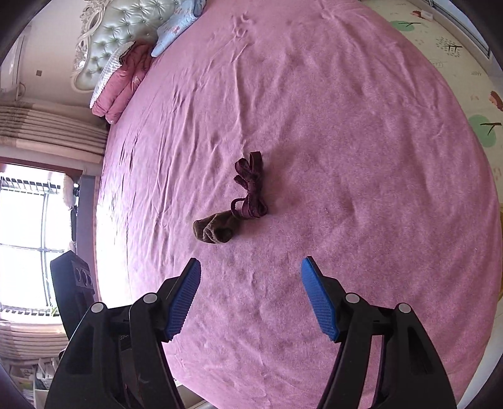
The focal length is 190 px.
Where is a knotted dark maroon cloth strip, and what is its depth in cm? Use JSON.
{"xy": [250, 172], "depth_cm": 27.9}
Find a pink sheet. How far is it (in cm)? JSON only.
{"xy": [379, 185], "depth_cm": 19.0}
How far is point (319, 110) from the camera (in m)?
0.24
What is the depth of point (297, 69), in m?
0.26
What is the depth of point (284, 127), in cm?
27.3
